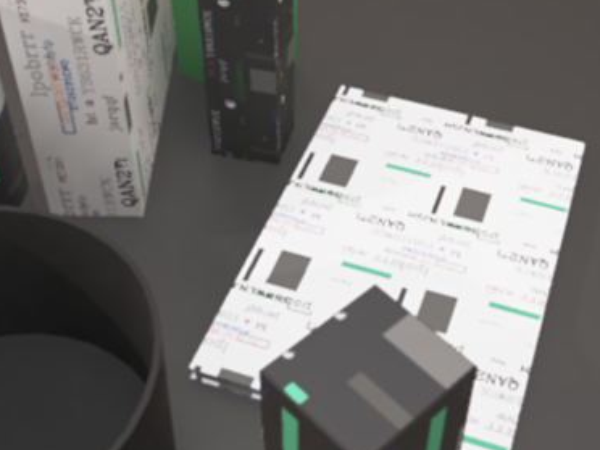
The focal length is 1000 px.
### The book at x=412, y=234 and the surface at x=383, y=23: which one is nearer to the camera?
The book at x=412, y=234

### does the surface at x=507, y=241 sit closer to the lens than the surface at x=171, y=54 does
Reply YES or NO.
YES

### What's the range from the camera to the surface at x=365, y=421? Give it in inches. A rough figure will do.
11 inches

### Kindly provide the distance between the book at x=412, y=234 and the surface at x=507, y=241. Give it in inches. A rough figure will do.
2 inches

### Could you work out the distance between the surface at x=339, y=200 and the surface at x=365, y=421? Give it in inches. A rough figure will do.
13 inches

### camera to the surface at x=339, y=200 distance pls
Give it in inches. A rough figure will do.
23 inches

### From the camera, how far is the surface at x=125, y=171? Give it in inches. A rough figure will do.
22 inches

### Taking depth into account, what's the distance between the surface at x=171, y=54 and the surface at x=89, y=347? Give it in inches. A rough figure will do.
10 inches

